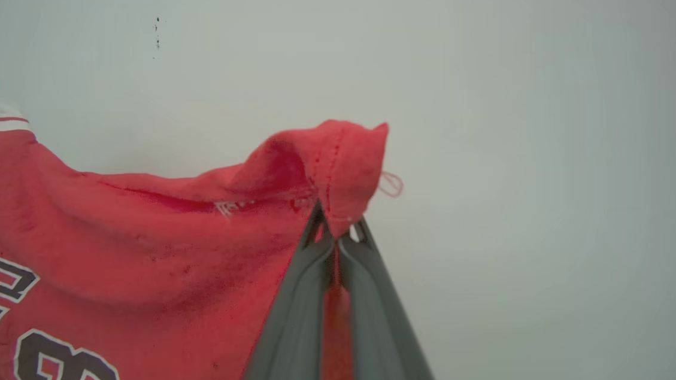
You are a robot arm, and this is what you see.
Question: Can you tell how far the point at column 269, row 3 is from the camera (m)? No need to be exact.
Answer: Somewhere near 0.35 meters.

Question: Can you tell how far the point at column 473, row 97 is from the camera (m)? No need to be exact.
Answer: Somewhere near 0.30 meters.

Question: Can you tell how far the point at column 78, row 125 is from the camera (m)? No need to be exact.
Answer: Somewhere near 0.41 meters.

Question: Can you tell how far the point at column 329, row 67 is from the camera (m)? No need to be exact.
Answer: Somewhere near 0.33 meters.

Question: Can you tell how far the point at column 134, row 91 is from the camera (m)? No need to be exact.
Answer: Somewhere near 0.37 meters.

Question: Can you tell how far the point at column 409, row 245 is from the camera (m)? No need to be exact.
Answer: Somewhere near 0.33 meters.

